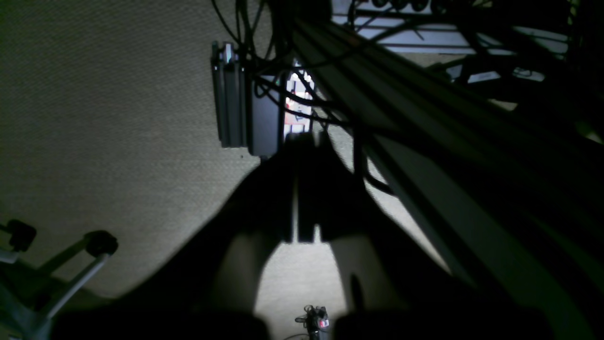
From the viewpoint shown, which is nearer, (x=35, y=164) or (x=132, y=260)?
(x=35, y=164)

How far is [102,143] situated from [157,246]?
386mm

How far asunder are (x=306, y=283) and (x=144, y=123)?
2.693 feet

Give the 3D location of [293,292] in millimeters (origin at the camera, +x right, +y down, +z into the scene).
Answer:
(-57, 501, 1070)

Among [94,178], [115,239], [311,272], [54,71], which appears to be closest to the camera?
[54,71]

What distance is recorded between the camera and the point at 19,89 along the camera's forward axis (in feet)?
1.696

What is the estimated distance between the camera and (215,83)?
1.769ft

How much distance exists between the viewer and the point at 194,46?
20.81 inches

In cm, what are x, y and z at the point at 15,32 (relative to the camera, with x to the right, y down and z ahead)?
(-54.5, -26.1, 46.3)

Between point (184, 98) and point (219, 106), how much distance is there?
93 millimetres

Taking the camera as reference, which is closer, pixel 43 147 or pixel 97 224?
pixel 43 147

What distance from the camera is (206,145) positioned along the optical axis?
0.666m

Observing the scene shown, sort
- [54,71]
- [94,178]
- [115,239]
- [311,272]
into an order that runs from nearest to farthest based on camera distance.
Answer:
[54,71] → [94,178] → [115,239] → [311,272]

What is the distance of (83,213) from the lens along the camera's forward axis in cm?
71.7

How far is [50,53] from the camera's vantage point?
0.492 m

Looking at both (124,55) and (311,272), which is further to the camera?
(311,272)

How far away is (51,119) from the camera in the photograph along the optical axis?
56.1cm

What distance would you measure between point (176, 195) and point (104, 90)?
0.314 metres

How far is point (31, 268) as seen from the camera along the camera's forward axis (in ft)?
2.584

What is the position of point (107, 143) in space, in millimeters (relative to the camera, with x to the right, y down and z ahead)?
(-483, -70, 615)

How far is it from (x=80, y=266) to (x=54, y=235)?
6.08 inches

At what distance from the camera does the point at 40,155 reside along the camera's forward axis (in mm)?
600

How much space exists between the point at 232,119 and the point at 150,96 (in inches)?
7.45
